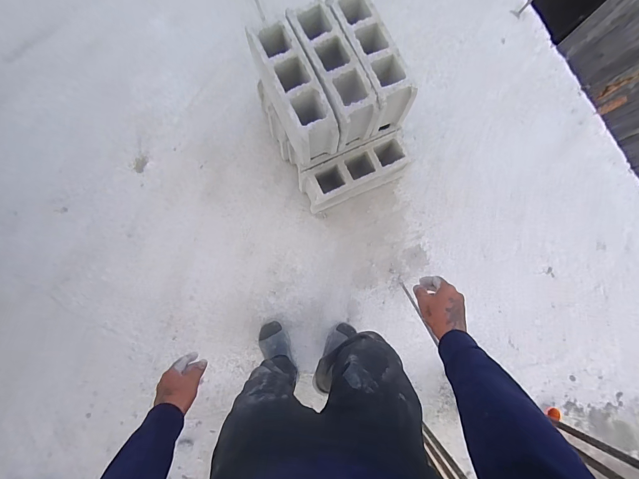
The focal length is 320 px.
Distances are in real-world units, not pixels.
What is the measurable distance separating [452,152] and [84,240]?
4.695ft

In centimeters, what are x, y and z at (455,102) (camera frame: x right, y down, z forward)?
(55.6, -55.8, 128.9)

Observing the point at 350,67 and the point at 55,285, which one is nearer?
the point at 350,67

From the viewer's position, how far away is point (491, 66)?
1.301 meters

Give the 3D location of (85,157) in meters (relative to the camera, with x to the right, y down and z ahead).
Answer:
(-0.896, -0.315, 1.208)

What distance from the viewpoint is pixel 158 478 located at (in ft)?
1.299

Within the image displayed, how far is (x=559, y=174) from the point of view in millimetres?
1266

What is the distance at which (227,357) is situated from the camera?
1142 millimetres

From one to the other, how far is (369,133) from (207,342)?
92.9 centimetres

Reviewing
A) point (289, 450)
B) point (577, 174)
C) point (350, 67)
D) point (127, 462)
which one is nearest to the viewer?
point (127, 462)

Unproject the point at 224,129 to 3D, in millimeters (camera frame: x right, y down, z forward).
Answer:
(-372, -431, 1239)

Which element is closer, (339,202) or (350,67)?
(350,67)

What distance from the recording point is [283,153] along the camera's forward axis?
3.812 feet

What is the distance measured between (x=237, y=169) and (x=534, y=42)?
4.358ft

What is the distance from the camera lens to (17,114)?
1262 mm

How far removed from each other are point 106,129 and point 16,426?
109.6 centimetres

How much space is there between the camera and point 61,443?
104.5cm

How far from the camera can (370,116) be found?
91.2 centimetres

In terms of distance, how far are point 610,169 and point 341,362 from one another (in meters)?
1.358

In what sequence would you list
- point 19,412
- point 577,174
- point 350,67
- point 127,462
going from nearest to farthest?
point 127,462, point 350,67, point 19,412, point 577,174

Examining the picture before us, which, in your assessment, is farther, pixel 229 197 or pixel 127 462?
pixel 229 197

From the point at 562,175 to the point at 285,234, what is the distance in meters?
1.127

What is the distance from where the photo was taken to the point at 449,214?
123.5 centimetres
